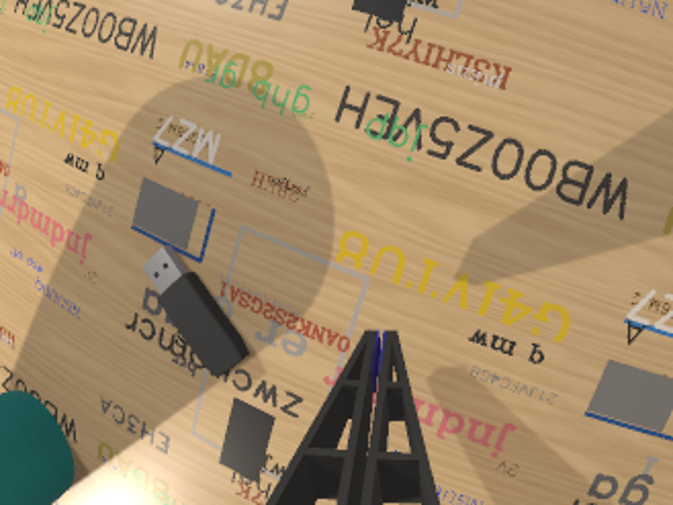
Q: need distance the surface at column 453, row 348 to the plug seen at column 195, row 313
(Unit: cm) Roughly is fine. Format: JSON
A: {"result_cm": 8}
Q: need distance the surface at column 324, row 301 to the surface at column 266, row 279
(Unit: cm) Roughly is fine. Format: JSON
A: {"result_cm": 2}
Q: need distance the surface at column 256, row 227 to the surface at column 350, row 281
(Unit: cm) Roughly is fine. Format: JSON
A: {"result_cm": 3}
